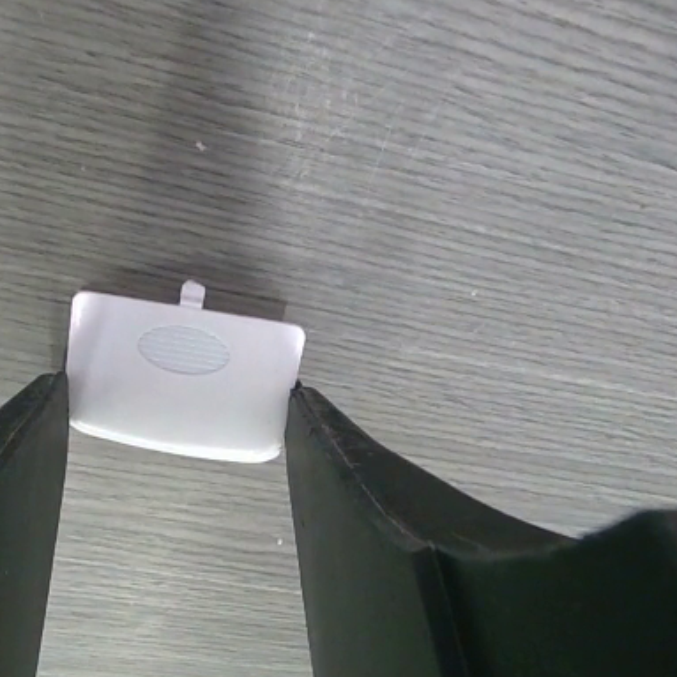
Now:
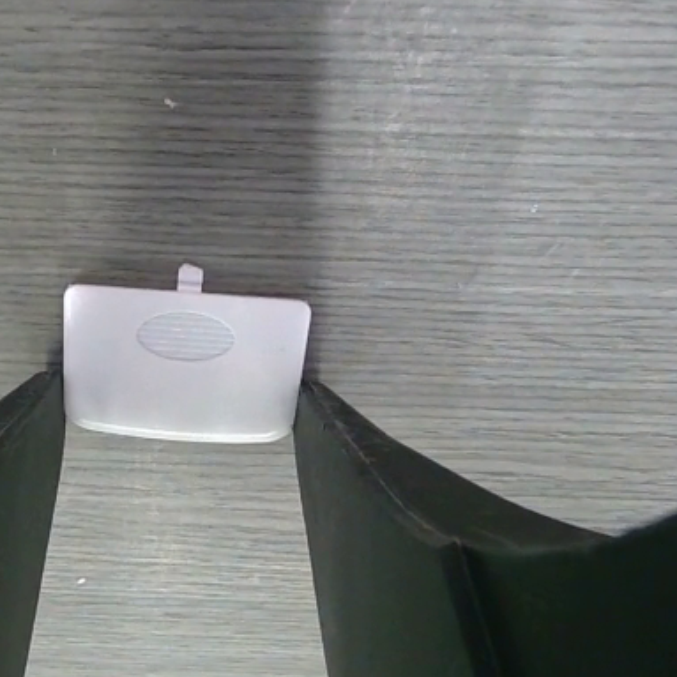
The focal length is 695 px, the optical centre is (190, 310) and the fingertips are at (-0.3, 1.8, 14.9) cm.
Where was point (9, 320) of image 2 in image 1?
out of view
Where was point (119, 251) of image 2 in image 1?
[118, 268]
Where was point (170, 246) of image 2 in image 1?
[166, 271]
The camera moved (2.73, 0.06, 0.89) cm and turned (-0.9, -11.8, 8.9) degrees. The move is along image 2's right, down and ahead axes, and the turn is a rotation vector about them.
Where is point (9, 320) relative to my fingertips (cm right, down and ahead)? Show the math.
Same point in image 1: out of view, so can't triangulate
Estimated depth ≈ 14.2 cm
Right of the camera = (x - centre x) × depth / focal length = (9 - 190) × 14.2 / 695 = -3.7 cm
Down from the camera = (y - centre y) × depth / focal length = (320 - 310) × 14.2 / 695 = 0.2 cm
From the fingertips = (right, down, depth) - fingertips = (-3.7, 0.2, 14.2) - (-0.3, 1.8, 14.9) = (-3.4, -1.6, -0.7) cm
Would the fingertips close on that exact spot? maybe
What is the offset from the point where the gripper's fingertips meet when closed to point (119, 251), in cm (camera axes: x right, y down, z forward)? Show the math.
Same point in image 1: (118, 268)
Lens distortion: small
With the camera's turn undone = (118, 268) rotated by (0.9, 11.8, -8.9) degrees = (255, 258)
Parallax in x = 255 - 119 = 136 px
Pixels from centre = 255 - 190 = 65 px
Depth = (focal length × move right - pixels from centre × move ahead) / parallax = (695 × 2.73 - 65 × 0.89) / 136 = (1897.35 - 57.85) / 136 = 1839.5 / 136 = 13.5 cm
Right of the camera = (x - centre x) × depth / focal length = (119 - 190) × 13.5 / 695 = -1.4 cm
Down from the camera = (y - centre y) × depth / focal length = (251 - 310) × 13.5 / 695 = -1.1 cm
From the fingertips = (right, down, depth) - fingertips = (-1.4, -1.1, 13.5) - (-0.3, 1.8, 14.9) = (-1.1, -2.9, -1.4) cm
Would the fingertips close on that exact spot? no
